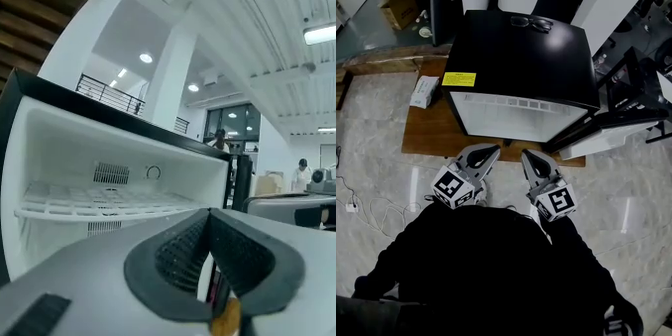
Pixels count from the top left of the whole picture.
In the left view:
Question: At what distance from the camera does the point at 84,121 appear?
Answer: 0.157 m

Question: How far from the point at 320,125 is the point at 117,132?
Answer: 4.741 m

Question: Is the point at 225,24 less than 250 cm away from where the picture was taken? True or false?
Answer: true

